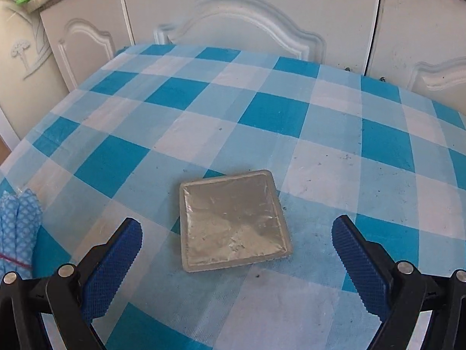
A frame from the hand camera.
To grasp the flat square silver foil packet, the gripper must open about 64 mm.
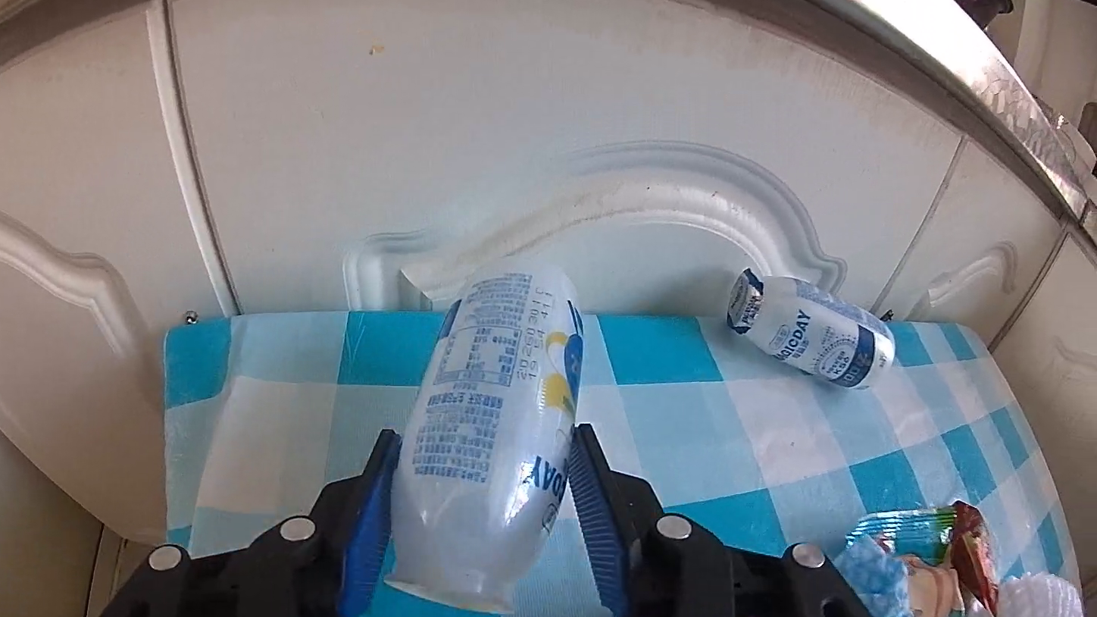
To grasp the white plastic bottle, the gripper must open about 39 mm.
